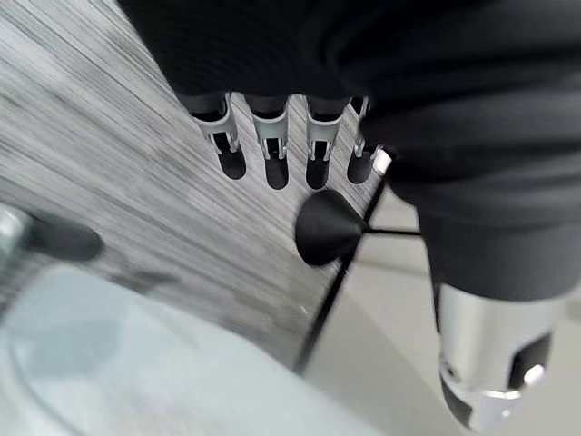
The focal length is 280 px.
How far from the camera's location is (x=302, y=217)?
77.4cm

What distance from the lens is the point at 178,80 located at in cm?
7.6

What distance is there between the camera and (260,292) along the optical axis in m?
0.71

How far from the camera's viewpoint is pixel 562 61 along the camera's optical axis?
4.0 cm

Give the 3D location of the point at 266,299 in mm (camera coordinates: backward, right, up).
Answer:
(-730, -78, -167)

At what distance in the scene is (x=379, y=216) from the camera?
0.92 metres

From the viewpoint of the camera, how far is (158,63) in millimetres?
73

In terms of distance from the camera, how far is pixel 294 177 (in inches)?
29.31

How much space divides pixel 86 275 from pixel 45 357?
0.419ft

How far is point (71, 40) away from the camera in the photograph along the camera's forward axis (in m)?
0.43

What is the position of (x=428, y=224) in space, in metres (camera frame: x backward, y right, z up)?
(-0.068, 0.031, 0.002)

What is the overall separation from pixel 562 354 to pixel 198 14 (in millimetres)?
735

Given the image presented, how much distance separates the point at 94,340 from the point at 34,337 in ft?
0.13

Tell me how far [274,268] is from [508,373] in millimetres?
670

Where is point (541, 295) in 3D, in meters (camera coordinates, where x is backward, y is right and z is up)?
(-0.061, 0.053, -0.013)

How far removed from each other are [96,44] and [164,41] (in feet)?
1.79

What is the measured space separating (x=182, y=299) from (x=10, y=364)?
0.41 metres

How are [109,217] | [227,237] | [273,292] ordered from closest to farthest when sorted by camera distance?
[109,217] < [227,237] < [273,292]

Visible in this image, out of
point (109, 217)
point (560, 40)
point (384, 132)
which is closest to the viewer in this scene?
point (560, 40)

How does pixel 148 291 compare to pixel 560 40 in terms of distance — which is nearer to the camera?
pixel 560 40

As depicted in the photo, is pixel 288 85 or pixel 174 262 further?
pixel 174 262

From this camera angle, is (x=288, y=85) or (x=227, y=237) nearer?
(x=288, y=85)

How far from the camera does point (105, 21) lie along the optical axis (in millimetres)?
454
